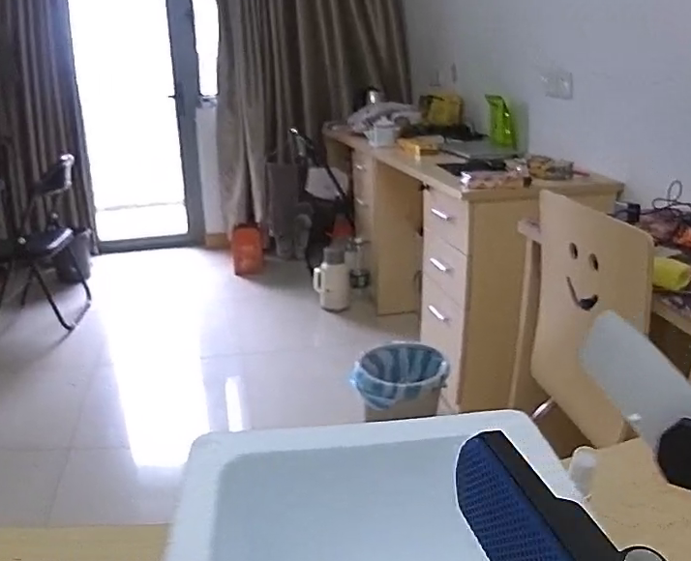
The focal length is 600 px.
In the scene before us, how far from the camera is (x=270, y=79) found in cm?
329.2

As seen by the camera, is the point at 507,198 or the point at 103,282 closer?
the point at 507,198

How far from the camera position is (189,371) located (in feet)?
7.098

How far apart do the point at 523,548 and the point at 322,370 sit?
2.132 m

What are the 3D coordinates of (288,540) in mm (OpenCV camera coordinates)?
(-24, 133, 286)

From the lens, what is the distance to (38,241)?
2.448 meters

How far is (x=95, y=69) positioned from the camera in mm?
3208

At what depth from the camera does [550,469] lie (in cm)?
25.3

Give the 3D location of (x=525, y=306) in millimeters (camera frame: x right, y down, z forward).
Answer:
(417, 59, 1327)

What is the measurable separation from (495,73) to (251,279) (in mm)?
1604

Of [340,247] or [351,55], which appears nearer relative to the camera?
[340,247]

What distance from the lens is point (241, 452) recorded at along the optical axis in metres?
0.267

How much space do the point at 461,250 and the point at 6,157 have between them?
2.740 meters

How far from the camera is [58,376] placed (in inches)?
81.22

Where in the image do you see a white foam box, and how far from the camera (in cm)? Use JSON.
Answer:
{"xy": [359, 460], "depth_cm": 27.8}

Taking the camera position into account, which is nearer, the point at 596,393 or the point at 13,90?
the point at 596,393

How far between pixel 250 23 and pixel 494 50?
1.493 meters

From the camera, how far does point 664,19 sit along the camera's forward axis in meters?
1.373
